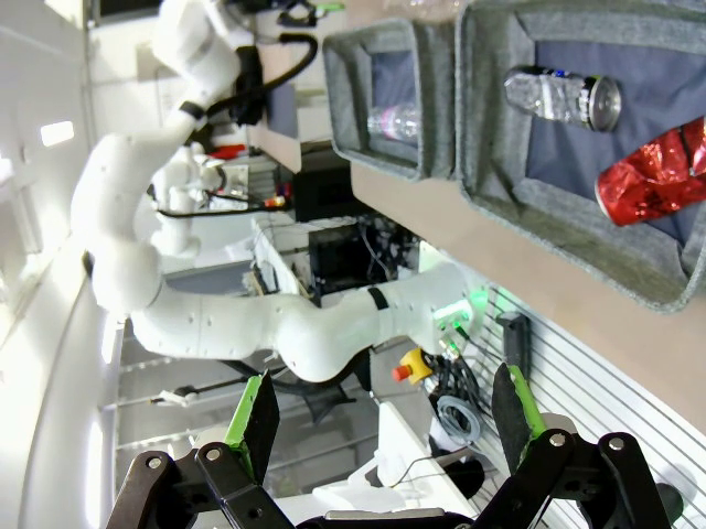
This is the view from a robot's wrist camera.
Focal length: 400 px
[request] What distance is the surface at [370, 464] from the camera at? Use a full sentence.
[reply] Seen from the camera, the surface at [370, 464] lies at a depth of 115.8 cm.
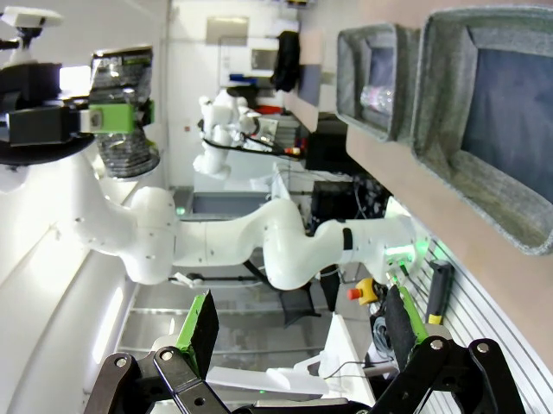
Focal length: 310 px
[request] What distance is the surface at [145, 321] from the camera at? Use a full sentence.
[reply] Seen from the camera, the surface at [145, 321] lies at a depth of 319.8 cm.
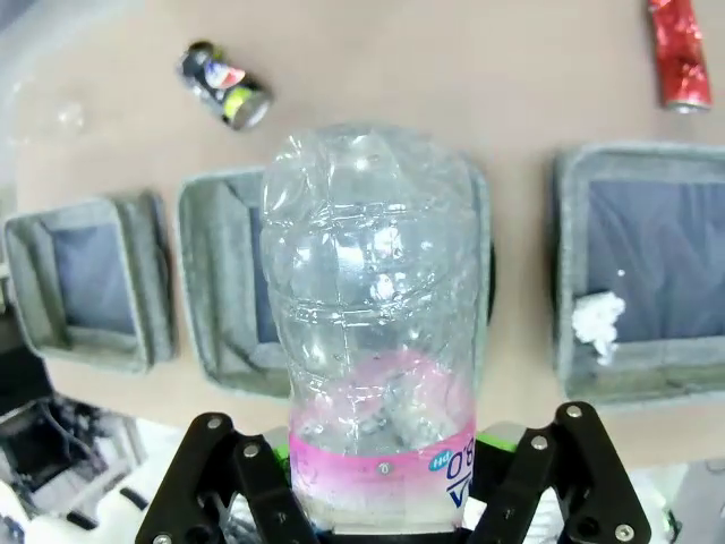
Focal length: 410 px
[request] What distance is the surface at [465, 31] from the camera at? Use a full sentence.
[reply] Seen from the camera, the surface at [465, 31] lies at a depth of 34.1 cm.
